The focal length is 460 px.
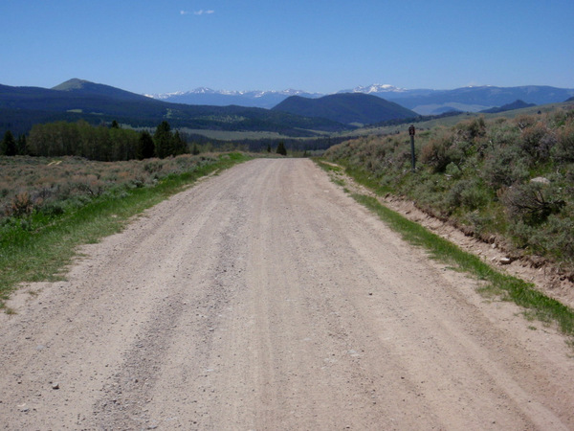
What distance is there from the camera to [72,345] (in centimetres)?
473

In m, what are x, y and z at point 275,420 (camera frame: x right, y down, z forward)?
(-0.09, 1.59, 3.54)

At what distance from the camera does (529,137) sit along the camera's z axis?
1053 centimetres

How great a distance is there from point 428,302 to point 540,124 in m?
7.13

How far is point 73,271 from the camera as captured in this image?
7.22m

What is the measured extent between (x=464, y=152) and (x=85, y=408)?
12308mm

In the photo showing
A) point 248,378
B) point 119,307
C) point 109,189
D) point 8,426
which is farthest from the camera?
point 109,189

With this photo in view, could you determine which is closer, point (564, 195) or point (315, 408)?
point (315, 408)

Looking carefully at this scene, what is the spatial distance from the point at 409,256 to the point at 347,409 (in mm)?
4868

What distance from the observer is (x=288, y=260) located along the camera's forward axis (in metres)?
7.91

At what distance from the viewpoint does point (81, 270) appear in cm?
730

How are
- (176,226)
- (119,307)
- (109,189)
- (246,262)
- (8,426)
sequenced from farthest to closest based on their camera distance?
(109,189) > (176,226) > (246,262) > (119,307) > (8,426)

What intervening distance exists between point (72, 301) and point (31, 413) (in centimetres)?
257

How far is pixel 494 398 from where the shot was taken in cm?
377

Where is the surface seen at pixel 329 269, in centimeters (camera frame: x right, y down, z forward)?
(68, 87, 737)

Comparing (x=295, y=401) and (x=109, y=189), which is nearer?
(x=295, y=401)

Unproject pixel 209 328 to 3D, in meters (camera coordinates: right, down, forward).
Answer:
(-0.88, 1.28, 5.18)

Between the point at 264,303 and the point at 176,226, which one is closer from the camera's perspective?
the point at 264,303

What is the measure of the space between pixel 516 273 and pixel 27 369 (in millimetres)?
6649

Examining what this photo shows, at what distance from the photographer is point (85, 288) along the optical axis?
648 centimetres

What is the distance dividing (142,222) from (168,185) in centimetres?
719

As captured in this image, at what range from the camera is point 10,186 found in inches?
969

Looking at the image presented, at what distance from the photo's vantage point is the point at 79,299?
6.07 metres
